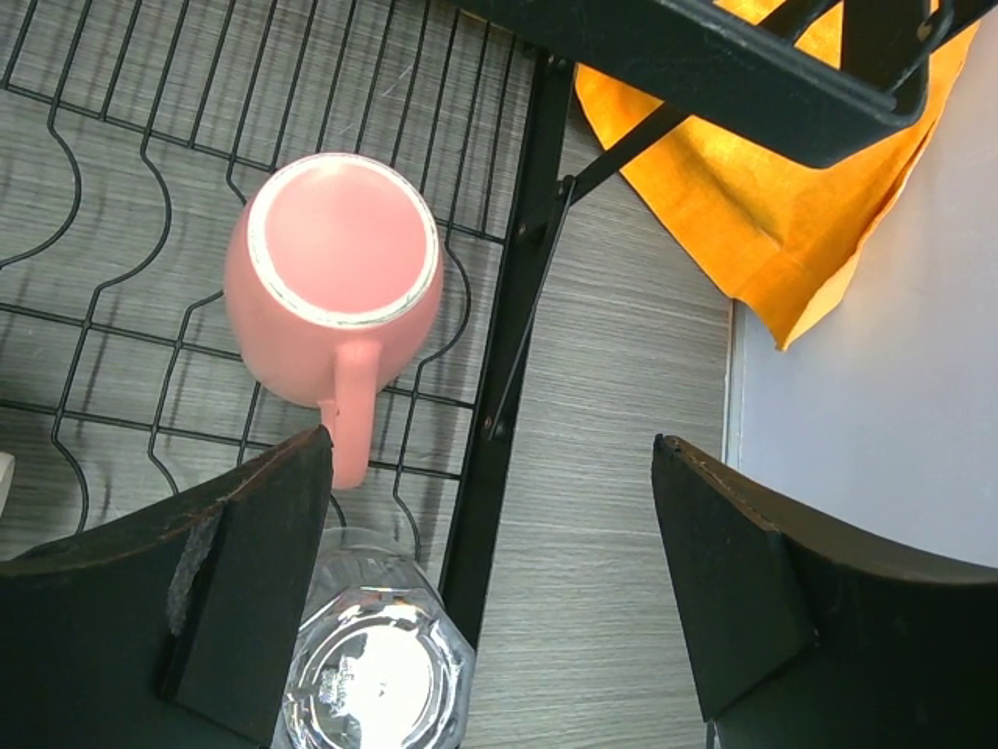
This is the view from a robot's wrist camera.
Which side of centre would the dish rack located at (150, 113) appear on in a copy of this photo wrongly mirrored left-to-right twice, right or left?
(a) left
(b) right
(a)

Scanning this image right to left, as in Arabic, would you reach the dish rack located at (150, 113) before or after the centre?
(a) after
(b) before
(a)

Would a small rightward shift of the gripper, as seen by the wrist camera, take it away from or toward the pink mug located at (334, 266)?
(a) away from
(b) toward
(a)

